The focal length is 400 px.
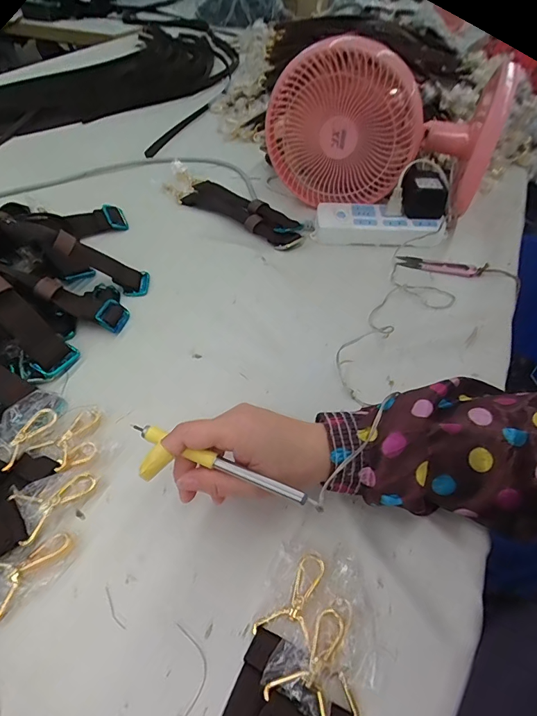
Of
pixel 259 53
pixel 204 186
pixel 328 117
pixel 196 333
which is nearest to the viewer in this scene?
pixel 196 333

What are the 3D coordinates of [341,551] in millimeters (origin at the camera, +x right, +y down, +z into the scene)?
(55, 146, 305)

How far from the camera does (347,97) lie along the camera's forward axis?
0.551 m

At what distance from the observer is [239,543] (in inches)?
12.20

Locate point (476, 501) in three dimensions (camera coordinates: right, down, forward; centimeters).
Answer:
(15.2, 10.5, 29.4)

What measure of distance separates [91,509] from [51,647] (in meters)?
0.092

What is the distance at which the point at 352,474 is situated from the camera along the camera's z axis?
292mm

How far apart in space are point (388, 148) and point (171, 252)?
0.339m

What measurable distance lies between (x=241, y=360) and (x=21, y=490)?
228mm

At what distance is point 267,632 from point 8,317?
356mm

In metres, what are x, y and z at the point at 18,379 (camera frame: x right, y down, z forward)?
(-0.243, 0.021, 0.390)

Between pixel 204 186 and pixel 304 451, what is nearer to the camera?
pixel 304 451

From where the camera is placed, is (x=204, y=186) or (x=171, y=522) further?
(x=204, y=186)

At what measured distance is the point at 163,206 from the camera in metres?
0.661

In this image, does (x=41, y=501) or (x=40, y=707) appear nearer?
(x=40, y=707)

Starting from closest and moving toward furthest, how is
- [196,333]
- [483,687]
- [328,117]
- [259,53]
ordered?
[483,687] < [196,333] < [328,117] < [259,53]

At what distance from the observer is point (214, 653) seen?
265mm

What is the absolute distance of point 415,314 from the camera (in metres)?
0.484

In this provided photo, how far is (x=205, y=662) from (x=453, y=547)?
0.642ft

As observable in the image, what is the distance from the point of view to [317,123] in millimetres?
581

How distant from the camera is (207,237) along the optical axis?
1.985 ft

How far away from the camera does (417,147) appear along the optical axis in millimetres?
605

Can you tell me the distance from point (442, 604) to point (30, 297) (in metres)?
0.473
